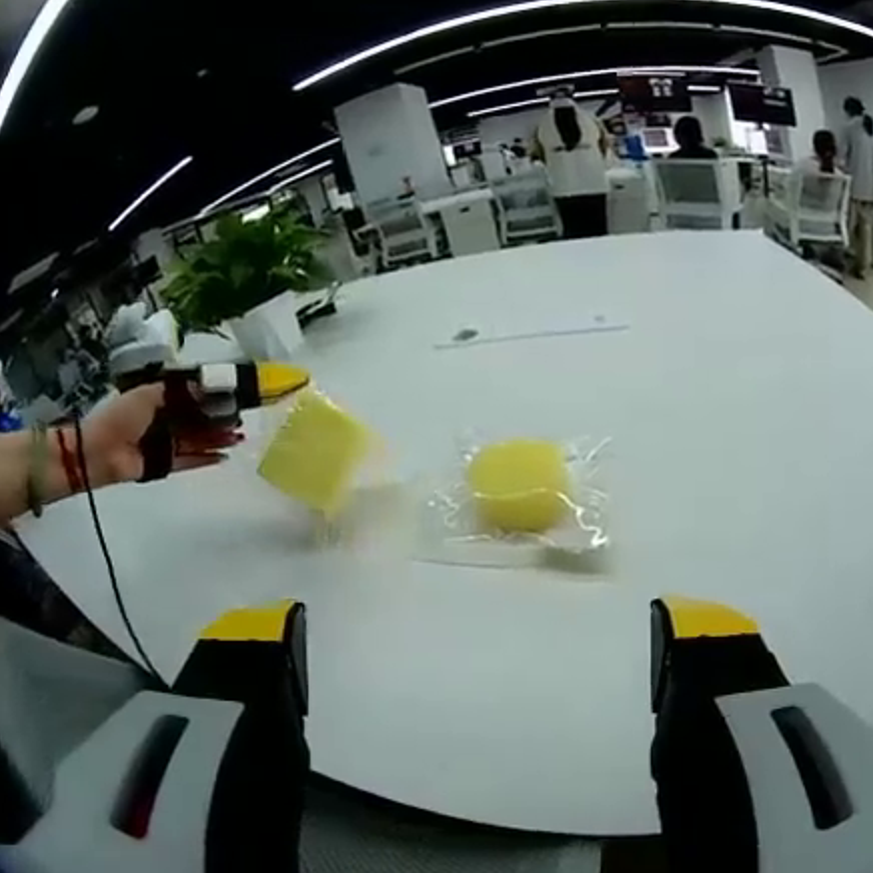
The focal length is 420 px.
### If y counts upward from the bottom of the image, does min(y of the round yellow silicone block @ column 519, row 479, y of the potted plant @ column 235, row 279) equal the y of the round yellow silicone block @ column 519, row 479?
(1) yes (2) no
1

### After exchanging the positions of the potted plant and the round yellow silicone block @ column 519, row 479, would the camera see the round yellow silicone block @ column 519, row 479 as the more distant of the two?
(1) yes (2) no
1

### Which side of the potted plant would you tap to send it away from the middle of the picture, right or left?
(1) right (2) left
1

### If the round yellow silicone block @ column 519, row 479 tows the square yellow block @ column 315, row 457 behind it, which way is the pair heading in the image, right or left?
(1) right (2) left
1

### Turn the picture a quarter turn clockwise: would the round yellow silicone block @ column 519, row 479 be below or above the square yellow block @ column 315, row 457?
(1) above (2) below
2

